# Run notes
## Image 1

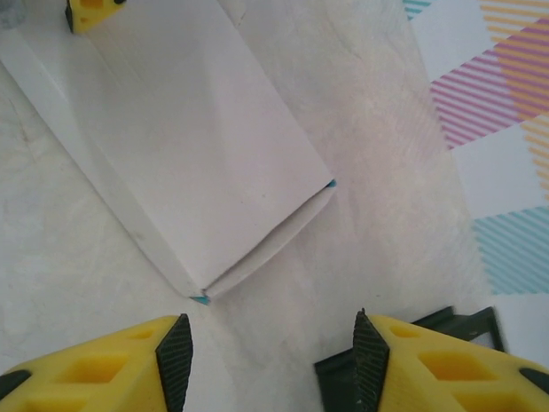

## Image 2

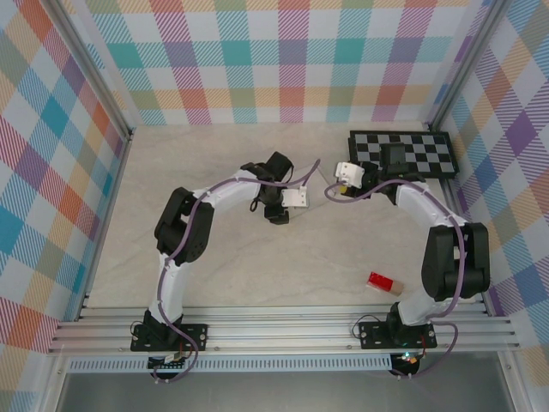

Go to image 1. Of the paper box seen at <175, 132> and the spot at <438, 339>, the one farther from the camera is the paper box seen at <175, 132>.
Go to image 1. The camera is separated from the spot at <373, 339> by 8.0 cm.
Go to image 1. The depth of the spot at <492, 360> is 6.6 cm.
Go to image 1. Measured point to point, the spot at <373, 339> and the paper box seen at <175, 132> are 17.6 cm apart.
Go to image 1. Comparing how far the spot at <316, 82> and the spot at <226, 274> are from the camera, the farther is the spot at <316, 82>.
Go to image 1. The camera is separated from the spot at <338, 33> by 36.4 cm.
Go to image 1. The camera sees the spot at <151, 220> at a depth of 19.8 cm.
